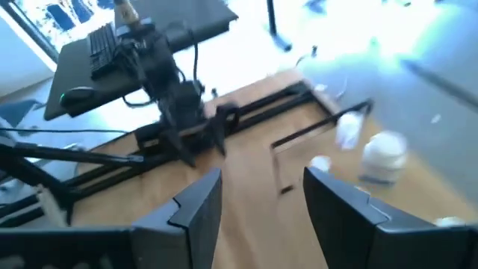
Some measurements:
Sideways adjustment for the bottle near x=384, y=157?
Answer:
17 cm right.
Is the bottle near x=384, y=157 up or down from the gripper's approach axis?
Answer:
Down.
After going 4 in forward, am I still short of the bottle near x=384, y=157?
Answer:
Yes.
